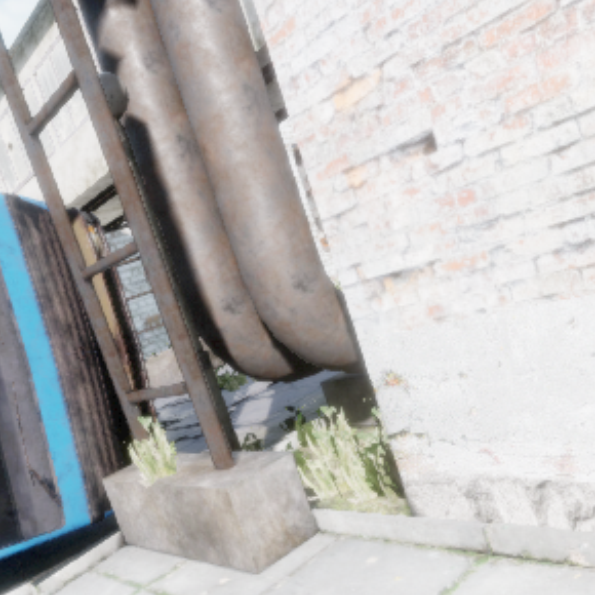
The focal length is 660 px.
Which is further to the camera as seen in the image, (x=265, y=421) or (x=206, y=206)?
(x=265, y=421)

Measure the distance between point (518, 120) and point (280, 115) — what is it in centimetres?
1042

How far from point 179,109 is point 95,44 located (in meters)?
0.85

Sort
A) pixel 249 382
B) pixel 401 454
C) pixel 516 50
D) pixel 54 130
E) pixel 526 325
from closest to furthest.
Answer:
pixel 516 50
pixel 526 325
pixel 401 454
pixel 249 382
pixel 54 130

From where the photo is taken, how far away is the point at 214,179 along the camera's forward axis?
4.89 m

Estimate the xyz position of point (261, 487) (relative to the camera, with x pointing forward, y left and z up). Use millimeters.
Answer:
(4005, 234, -1201)

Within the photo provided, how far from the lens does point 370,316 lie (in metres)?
3.83

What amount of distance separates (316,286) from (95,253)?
8.18 feet

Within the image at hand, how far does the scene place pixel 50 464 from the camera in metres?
4.91

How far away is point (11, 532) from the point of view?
5686mm

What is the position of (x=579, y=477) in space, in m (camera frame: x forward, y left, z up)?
(3.23, -1.29, -0.87)

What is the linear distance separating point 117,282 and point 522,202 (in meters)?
4.32

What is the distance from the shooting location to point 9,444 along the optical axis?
4.97 meters

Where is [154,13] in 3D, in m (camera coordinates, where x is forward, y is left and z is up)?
(4.93, 1.05, 1.96)

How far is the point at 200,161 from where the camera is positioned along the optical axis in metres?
5.47

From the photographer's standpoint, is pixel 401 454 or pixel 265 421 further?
pixel 265 421

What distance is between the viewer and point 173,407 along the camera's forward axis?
451 inches

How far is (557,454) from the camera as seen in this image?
327cm

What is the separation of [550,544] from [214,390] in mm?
2626

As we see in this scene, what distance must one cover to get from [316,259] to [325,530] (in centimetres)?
193

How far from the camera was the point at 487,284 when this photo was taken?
3318 millimetres

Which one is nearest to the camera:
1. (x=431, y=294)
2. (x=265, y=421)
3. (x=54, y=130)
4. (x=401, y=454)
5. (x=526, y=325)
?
(x=526, y=325)

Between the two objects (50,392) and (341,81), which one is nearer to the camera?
(341,81)
